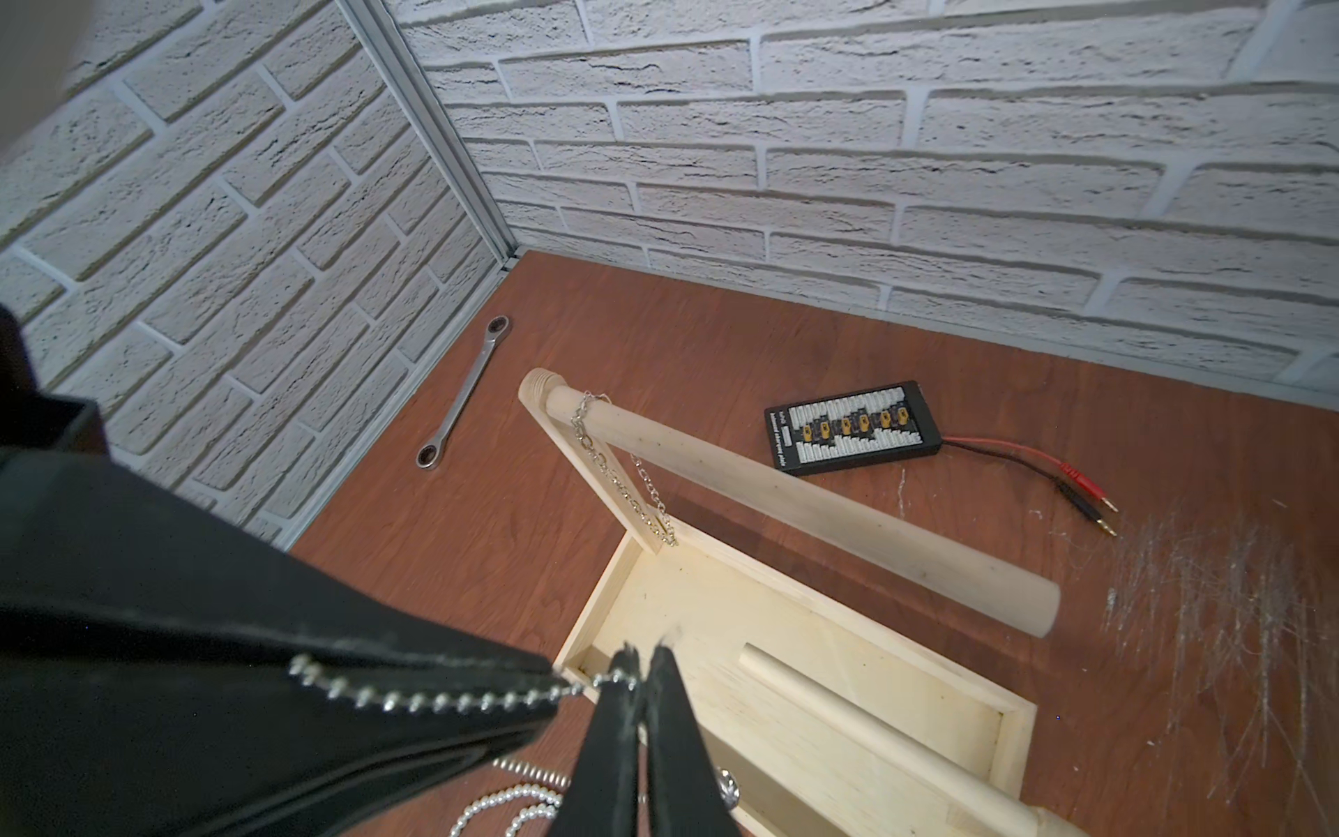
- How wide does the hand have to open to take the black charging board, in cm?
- 6.8 centimetres
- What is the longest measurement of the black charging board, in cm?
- 14.3 centimetres
